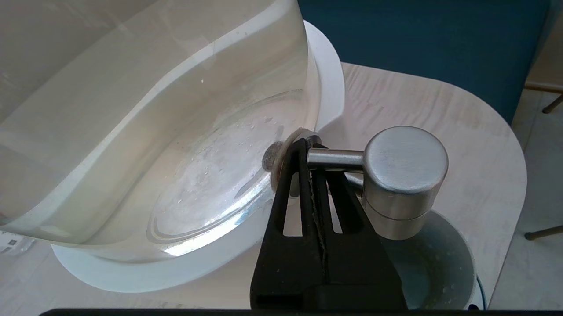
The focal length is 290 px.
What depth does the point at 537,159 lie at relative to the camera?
98.0cm

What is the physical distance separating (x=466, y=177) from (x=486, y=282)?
11.5 centimetres

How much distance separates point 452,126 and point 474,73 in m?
0.46

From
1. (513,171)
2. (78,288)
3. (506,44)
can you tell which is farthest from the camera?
(506,44)

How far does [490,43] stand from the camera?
743 mm

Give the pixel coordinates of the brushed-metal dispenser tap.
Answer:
[404, 171]

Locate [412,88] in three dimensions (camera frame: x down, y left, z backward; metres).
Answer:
(-0.108, -0.192, -0.420)

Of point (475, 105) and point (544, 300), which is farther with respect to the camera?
point (544, 300)

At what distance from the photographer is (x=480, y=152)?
1.110ft

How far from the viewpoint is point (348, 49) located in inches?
35.33

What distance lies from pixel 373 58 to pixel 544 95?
76.0cm

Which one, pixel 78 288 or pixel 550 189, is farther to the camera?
pixel 550 189

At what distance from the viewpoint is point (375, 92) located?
0.44m

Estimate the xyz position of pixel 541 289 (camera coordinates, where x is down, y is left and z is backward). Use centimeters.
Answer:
(36.9, -74.8, -82.1)

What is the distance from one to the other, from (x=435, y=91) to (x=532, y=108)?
98.5 centimetres

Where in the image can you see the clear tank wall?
[175,131]

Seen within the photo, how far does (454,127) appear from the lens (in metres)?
0.37

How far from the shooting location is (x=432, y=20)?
0.84 m

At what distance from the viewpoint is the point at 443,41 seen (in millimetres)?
792
